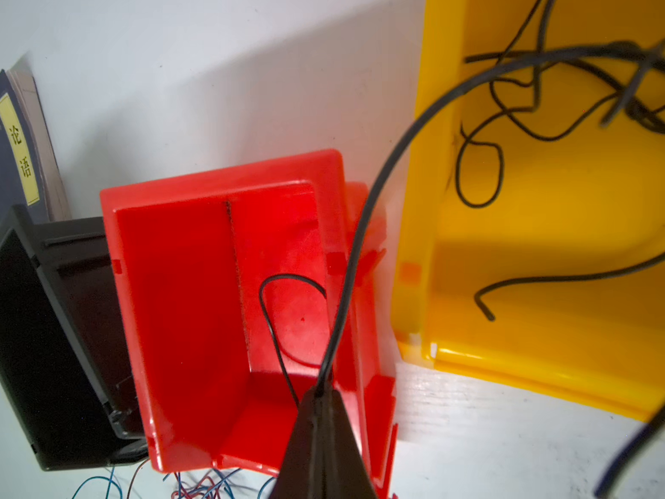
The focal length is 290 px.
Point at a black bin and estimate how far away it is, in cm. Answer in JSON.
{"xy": [29, 343], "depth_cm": 22.5}
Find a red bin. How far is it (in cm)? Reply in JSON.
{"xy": [206, 232], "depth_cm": 18.1}
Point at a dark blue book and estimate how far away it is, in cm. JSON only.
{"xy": [4, 121], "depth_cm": 27.2}
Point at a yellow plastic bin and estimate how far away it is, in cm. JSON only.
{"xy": [600, 200], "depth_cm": 12.6}
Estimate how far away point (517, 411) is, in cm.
15.6
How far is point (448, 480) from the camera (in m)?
0.18
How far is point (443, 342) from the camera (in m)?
0.12
